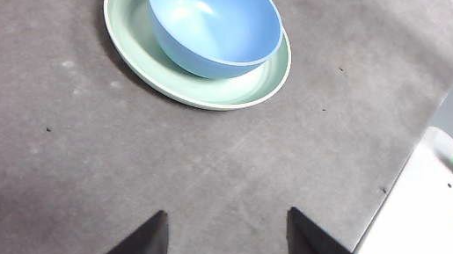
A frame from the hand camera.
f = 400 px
> In the wrist camera image, what side-to-side and up-down translation aligns the tool tip with the plate at (130, 11)?
The in-plane displacement between the gripper axis and the plate at (130, 11) amounts to 10.2 centimeters to the left and 3.6 centimeters up.
> how far ahead of the gripper tips is the bowl at (215, 14) along its axis
In the gripper's forward direction, the gap from the tips to the bowl at (215, 14) measures 36.0 centimeters.
> Approach-axis distance from fingertips to the plate at (130, 11), please.
The gripper's remaining advance to be level with the plate at (130, 11) is 32.1 centimeters.
> Give the vertical distance between the gripper's pointing direction and the bowl at (215, 14) in the hand-mounted camera view.
In the eye-in-hand camera, the up/down gap between the gripper's aim and the bowl at (215, 14) is 3.1 centimeters up.
> need to line the fingers up with the bowl at (215, 14), which way, left or right?
From the hand's current position, the bowl at (215, 14) is to the left.
